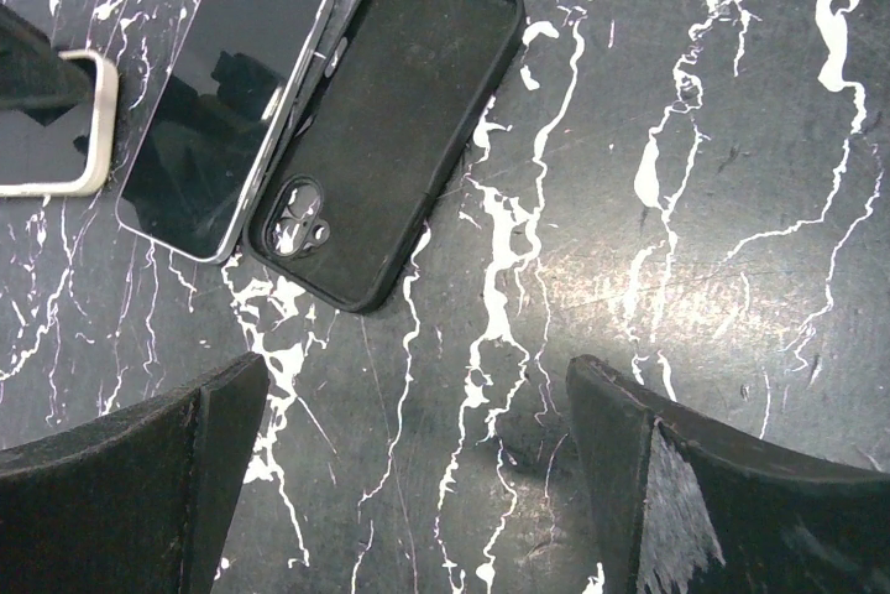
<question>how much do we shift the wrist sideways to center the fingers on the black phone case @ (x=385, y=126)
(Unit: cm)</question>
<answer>left 1.6 centimeters</answer>
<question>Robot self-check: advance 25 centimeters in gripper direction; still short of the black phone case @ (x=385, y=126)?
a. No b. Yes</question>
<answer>a</answer>
